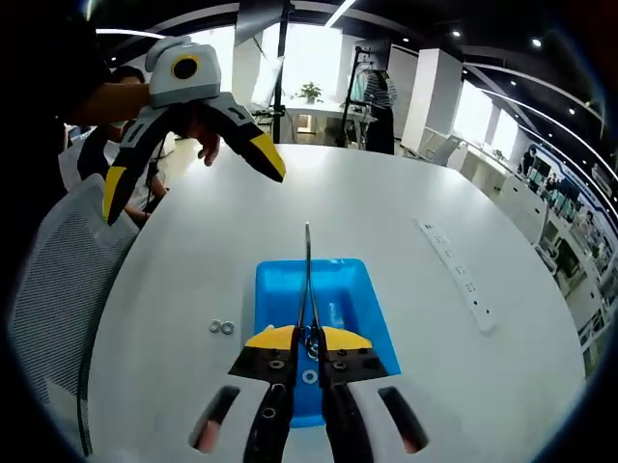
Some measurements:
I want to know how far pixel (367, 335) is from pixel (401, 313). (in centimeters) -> about 7.4 cm
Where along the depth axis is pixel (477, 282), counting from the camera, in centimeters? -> about 28.6 cm
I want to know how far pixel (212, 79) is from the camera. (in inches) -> about 5.4 in
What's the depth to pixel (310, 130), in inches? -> about 124.1 in
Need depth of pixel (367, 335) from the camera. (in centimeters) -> about 19.5 cm
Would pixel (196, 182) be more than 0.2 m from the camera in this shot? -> yes
